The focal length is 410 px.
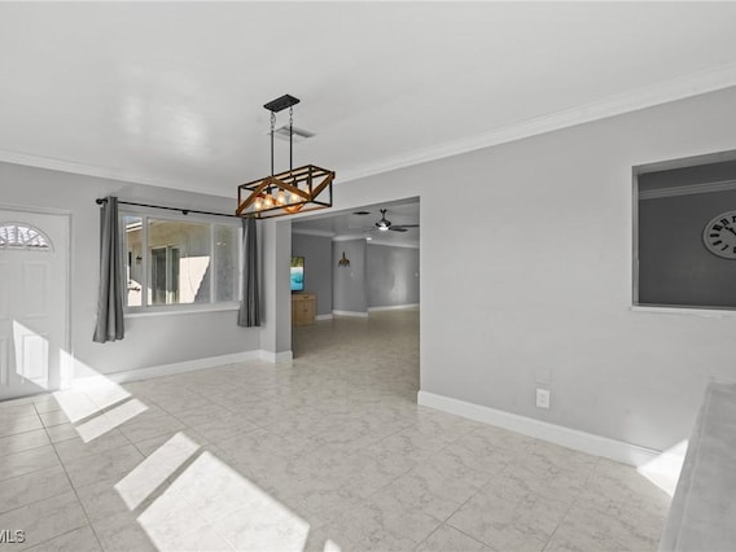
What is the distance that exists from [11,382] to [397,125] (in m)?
4.61

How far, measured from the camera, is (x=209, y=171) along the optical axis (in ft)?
15.9

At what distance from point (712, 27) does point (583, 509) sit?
2.66 m

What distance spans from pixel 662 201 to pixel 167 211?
20.7 feet

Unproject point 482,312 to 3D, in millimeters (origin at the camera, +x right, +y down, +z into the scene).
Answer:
(1020, 330, 3693)

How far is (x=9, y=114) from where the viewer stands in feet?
10.1

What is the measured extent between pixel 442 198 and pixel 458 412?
79.8 inches

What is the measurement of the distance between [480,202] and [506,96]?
39.3 inches

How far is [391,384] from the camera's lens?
4956mm

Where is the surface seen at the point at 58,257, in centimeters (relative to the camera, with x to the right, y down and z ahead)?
(-342, -21, 436)

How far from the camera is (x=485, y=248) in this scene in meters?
3.68

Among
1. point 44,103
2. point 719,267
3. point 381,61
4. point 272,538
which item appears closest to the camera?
point 272,538

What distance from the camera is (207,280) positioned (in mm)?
5745

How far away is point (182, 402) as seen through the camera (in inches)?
161

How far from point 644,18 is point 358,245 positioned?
10.7 metres

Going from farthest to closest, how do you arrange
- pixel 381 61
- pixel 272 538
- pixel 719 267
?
pixel 719 267 > pixel 381 61 > pixel 272 538

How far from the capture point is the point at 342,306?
12883 millimetres

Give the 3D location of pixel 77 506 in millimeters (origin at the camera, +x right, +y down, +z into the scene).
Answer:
(-1655, 1308, 2246)

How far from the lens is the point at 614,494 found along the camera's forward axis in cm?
253

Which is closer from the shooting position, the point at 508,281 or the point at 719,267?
the point at 508,281

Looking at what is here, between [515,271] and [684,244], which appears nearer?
[515,271]

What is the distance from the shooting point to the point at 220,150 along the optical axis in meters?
4.05

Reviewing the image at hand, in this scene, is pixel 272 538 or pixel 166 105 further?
pixel 166 105
